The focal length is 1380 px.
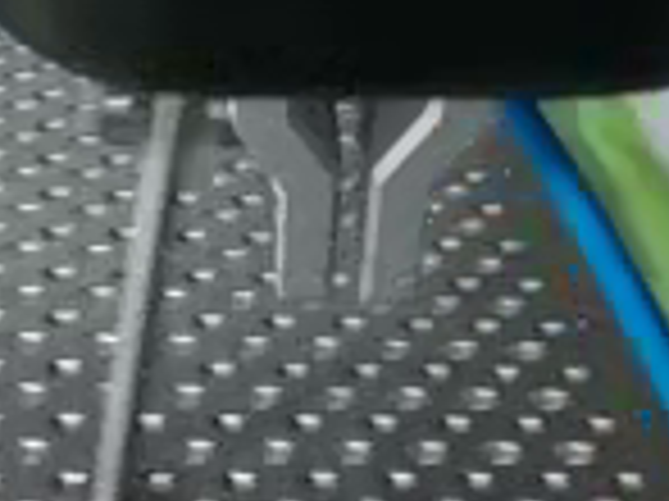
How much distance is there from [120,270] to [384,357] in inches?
3.08

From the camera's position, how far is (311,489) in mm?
336

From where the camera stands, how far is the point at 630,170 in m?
0.489

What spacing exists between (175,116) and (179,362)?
0.123 meters

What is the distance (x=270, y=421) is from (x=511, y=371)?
7.5 cm

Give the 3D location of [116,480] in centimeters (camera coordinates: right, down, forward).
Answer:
(-4.8, 5.0, 30.2)

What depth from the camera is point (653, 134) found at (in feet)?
1.705

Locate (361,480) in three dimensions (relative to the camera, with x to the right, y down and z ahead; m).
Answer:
(0.006, 0.056, 0.338)

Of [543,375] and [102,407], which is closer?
[102,407]

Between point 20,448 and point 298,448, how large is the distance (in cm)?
6.7

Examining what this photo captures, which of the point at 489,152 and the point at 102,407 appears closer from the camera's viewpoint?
the point at 102,407

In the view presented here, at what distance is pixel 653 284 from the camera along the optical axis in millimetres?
431

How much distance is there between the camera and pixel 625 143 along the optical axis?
0.505 m

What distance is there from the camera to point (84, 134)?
44.4 cm

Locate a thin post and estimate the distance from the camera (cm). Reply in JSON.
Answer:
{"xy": [134, 334], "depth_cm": 28.0}

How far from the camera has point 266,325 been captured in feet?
1.255

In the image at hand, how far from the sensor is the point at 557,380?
383 mm
